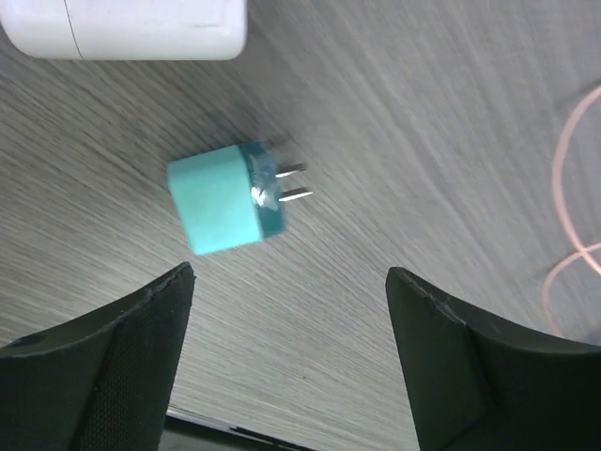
Input: For alignment with the teal plug at pixel x=228, y=196, what lateral step should the arm take?
Output: Left: 2.7 centimetres
Input: Approach-axis distance from fingertips to the teal plug at pixel x=228, y=196, please.
Output: 2.8 centimetres
